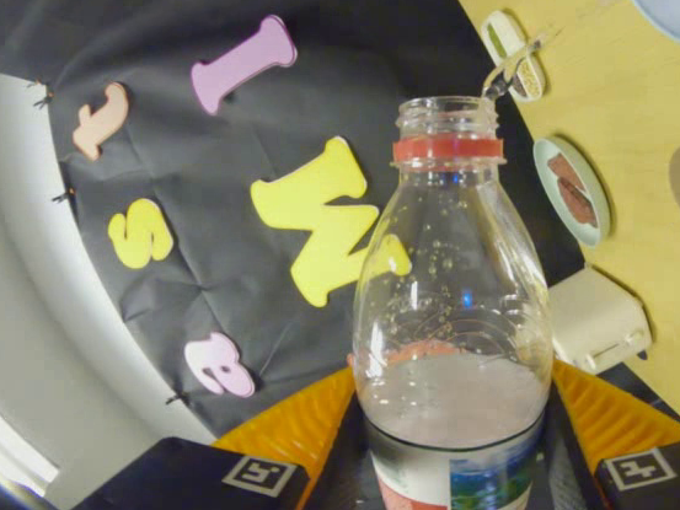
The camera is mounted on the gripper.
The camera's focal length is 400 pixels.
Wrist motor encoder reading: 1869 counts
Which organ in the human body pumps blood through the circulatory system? The heart pumps blood through the circulatory system.
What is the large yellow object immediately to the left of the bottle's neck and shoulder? It is a cut-out shape resembling the letter W or M.
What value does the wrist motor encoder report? The wrist motor encoder reports 1869 counts.
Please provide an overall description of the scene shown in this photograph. An uncapped clear bottle with a red ring around its neck stands between the orange and black fingers of a gripper. Behind it, several colourful letter shapes lie on a black sheet. To the right, a dish holding something reddish-brown and a few other items rest on a pale yellow surface.
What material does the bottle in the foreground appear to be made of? The bottle appears to be made of clear plastic.
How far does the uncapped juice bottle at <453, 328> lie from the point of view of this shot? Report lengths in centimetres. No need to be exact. 9 cm from the camera.
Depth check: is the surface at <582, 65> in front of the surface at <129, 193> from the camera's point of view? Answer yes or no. Yes
